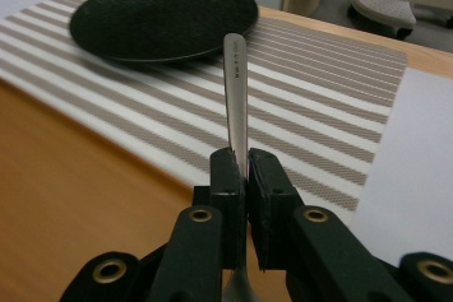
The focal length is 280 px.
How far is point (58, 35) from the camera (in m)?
0.323
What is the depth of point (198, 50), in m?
0.264
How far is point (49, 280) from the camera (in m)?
0.144
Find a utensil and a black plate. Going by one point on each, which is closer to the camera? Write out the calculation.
Utensil: at (237, 282), depth: about 8.8 cm
Black plate: at (132, 31), depth: about 30.9 cm
Compare the depths: 8.8 < 30.9
Closer: utensil
